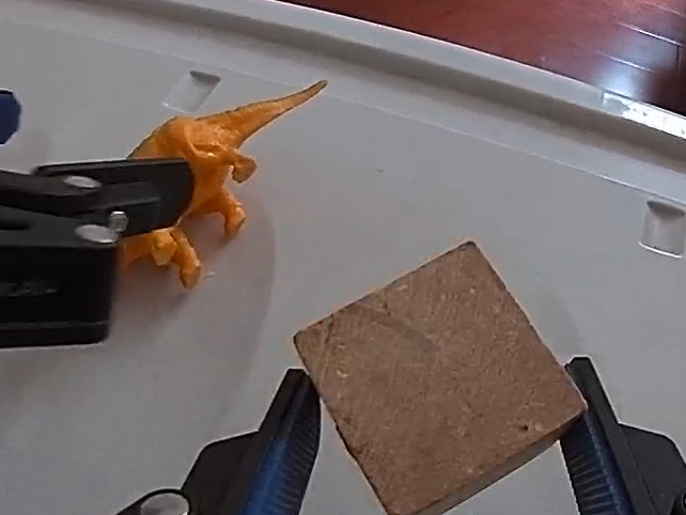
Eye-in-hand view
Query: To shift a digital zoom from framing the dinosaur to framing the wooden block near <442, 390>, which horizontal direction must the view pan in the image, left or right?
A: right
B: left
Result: A
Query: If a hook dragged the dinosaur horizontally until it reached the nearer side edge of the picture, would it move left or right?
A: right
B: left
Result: B
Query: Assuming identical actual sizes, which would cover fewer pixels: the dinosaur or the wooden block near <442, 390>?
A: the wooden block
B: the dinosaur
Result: B
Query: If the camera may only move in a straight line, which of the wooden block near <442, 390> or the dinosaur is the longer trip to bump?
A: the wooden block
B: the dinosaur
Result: B
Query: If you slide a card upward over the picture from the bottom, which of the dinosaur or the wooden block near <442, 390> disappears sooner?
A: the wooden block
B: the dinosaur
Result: A
